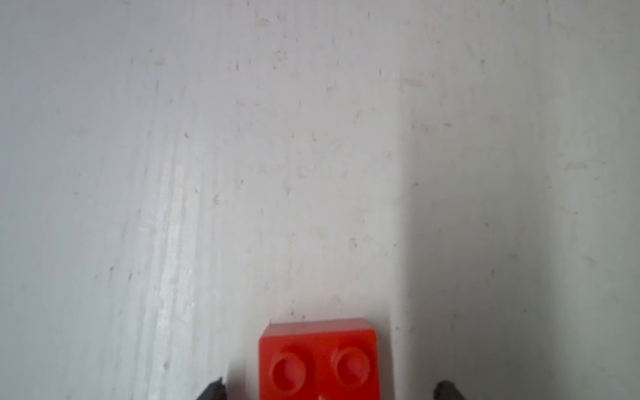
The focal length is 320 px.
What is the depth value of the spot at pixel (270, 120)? approx. 11.5 centimeters
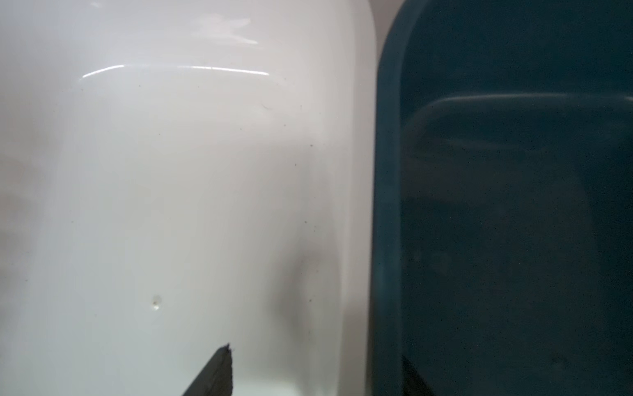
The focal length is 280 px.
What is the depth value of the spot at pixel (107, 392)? approx. 11.1 centimeters
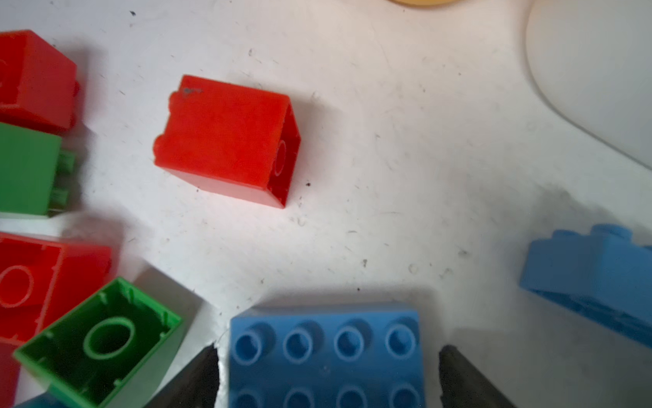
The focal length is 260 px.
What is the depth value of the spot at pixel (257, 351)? approx. 8.6 centimeters
